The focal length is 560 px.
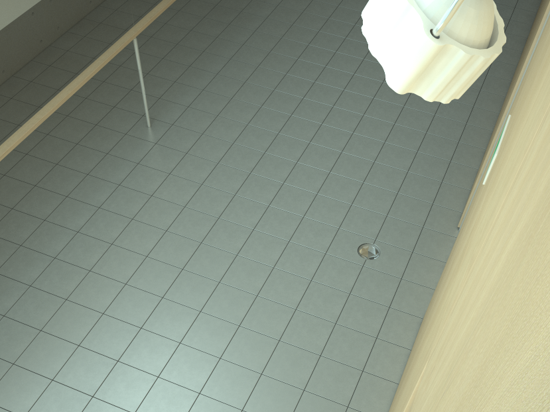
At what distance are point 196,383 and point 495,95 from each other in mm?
4596

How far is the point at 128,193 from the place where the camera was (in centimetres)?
519

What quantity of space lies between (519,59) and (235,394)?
16.6ft

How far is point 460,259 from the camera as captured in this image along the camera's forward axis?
2.02 meters

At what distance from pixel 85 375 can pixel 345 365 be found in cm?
183

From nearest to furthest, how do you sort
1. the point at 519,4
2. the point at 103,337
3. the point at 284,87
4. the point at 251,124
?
1. the point at 103,337
2. the point at 251,124
3. the point at 284,87
4. the point at 519,4

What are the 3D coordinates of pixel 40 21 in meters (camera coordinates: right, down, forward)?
(-2.43, -1.81, 6.75)

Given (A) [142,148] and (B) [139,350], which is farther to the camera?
(A) [142,148]

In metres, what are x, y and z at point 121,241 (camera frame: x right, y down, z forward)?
(-1.25, 0.28, 4.74)

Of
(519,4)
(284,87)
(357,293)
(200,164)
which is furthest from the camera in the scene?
(519,4)

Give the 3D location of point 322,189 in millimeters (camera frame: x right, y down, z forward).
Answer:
(419, -130, 5318)

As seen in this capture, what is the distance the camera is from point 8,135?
225 inches

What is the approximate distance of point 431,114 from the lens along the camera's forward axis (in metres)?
6.24

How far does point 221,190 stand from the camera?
17.3 ft

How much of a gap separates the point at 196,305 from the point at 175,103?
261 centimetres

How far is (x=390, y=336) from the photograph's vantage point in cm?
411

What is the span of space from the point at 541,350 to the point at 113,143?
18.5 feet

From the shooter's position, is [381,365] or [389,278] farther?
[389,278]

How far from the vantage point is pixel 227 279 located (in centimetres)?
447

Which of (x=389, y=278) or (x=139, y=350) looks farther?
(x=389, y=278)

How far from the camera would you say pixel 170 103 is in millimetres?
6209

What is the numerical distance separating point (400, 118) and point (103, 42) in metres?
3.33

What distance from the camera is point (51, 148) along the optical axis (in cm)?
561
